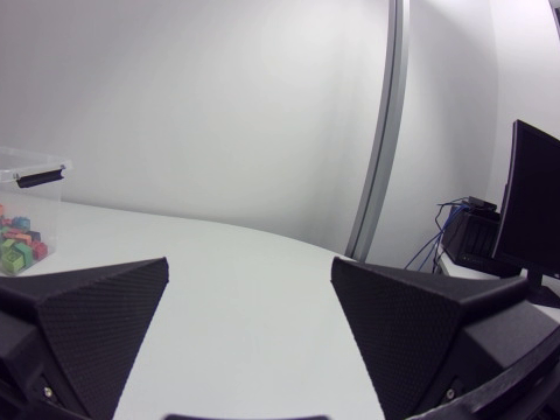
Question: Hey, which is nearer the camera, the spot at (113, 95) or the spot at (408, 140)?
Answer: The spot at (113, 95)

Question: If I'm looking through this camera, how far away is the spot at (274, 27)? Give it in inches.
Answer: 27.8 inches

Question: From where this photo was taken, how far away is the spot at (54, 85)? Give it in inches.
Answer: 20.3 inches

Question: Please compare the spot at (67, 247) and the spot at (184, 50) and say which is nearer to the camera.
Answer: The spot at (67, 247)

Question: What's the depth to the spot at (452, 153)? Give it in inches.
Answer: 44.8 inches

